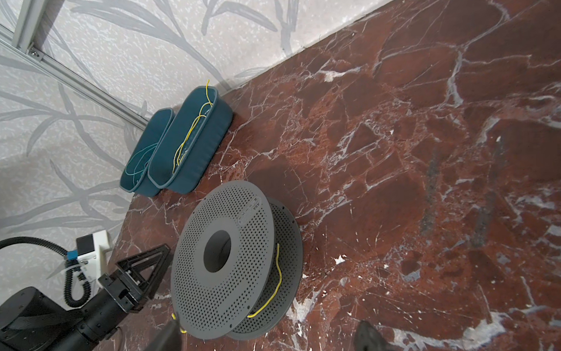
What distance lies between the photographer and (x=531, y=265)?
0.690 feet

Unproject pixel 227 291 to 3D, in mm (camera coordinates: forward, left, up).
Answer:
(292, 65, -132)

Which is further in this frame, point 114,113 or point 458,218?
point 114,113

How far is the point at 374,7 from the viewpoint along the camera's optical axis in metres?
0.466

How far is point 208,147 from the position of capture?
546 mm

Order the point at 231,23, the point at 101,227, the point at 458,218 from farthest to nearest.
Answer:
the point at 101,227
the point at 231,23
the point at 458,218

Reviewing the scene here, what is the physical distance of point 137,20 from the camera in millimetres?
563

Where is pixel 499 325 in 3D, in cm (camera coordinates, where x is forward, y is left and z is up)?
(20.5, -17.3, -11.2)

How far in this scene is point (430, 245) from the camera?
0.255 metres

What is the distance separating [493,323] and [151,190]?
2.221 ft

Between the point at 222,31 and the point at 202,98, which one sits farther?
the point at 202,98

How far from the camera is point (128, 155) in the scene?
2.751 feet

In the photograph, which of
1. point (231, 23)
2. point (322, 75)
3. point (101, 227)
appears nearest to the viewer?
point (322, 75)

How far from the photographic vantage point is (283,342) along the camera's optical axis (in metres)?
0.295

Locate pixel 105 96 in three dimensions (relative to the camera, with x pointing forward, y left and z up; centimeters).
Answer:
(78.5, 57.0, 23.9)

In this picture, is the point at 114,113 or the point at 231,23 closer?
the point at 231,23

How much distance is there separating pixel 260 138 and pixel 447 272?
1.165ft

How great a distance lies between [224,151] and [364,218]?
0.351 meters

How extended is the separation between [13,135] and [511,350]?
997 mm

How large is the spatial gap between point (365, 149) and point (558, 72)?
0.594 ft

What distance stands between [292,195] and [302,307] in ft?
0.488

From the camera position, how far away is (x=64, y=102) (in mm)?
713

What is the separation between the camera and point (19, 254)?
0.584m
